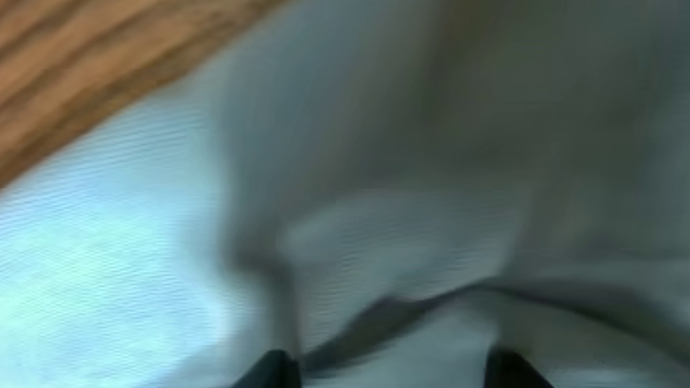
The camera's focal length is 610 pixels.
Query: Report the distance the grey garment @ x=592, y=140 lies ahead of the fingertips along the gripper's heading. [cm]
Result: 1.0cm.
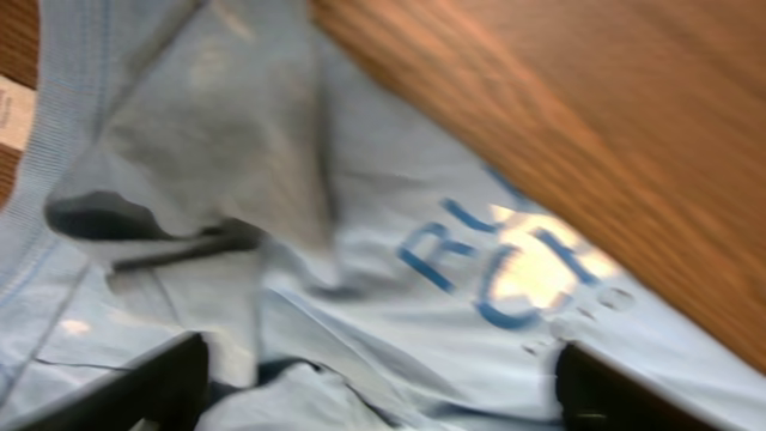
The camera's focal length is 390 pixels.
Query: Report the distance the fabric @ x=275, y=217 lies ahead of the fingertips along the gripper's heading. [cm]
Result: 8.5cm.
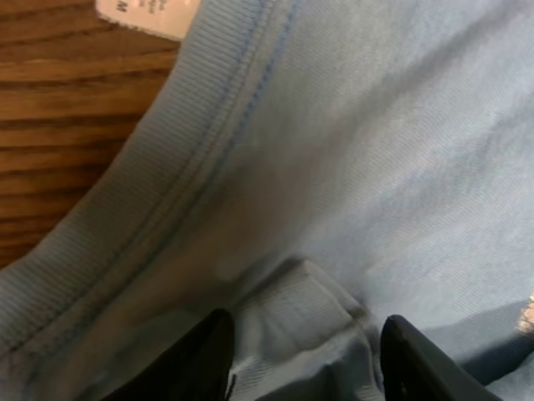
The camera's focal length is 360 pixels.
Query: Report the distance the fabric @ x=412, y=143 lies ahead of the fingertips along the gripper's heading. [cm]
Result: 3.1cm.
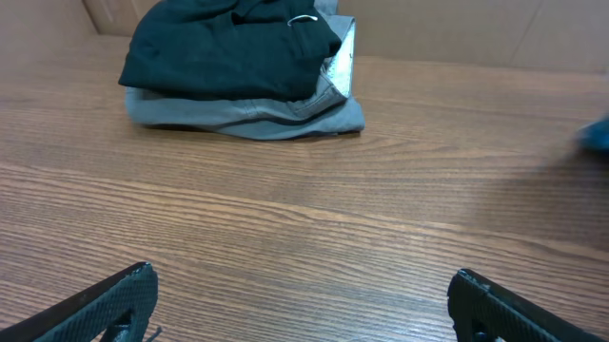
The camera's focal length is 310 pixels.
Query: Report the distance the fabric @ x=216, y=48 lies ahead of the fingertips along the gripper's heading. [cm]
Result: 27.7cm.
